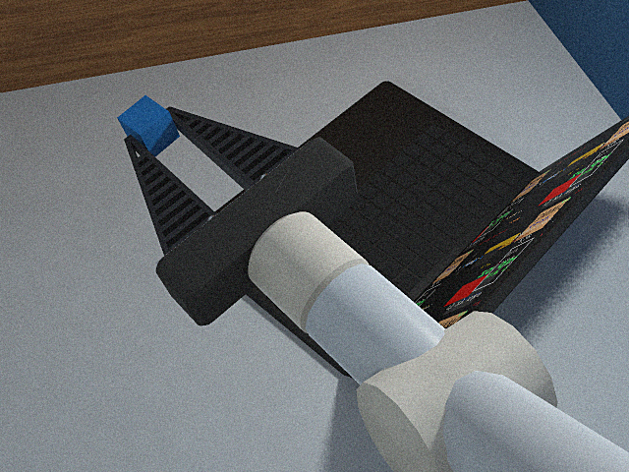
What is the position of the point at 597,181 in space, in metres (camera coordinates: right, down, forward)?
(0.201, -0.039, 0.519)

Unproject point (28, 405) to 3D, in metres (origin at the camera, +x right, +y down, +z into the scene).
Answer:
(-0.234, 0.139, 0.597)

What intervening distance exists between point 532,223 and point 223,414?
0.947ft

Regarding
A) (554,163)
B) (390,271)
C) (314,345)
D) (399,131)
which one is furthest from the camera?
(399,131)

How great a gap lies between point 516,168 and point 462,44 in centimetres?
21.3

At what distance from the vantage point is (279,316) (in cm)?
64.2

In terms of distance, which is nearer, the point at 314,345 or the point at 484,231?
the point at 314,345

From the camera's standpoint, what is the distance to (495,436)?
24.7 centimetres

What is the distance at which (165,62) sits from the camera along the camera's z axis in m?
0.849

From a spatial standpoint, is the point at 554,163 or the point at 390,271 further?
the point at 554,163

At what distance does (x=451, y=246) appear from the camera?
69.1 centimetres

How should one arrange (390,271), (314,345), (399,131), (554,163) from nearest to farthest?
(314,345), (390,271), (554,163), (399,131)

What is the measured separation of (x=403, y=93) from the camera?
32.11 inches

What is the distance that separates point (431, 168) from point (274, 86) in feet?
0.696

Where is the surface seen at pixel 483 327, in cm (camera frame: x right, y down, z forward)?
(6.9, 3.8, 29.9)

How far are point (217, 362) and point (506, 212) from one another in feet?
0.978

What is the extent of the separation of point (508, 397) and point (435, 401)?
0.028 meters

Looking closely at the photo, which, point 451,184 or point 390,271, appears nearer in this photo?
point 390,271

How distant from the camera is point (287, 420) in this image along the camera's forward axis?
0.597 m

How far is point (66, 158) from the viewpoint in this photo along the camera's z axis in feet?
2.488

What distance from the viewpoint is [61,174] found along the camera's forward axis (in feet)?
2.446

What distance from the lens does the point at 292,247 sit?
0.332 m

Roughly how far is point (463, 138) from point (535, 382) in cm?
52.1
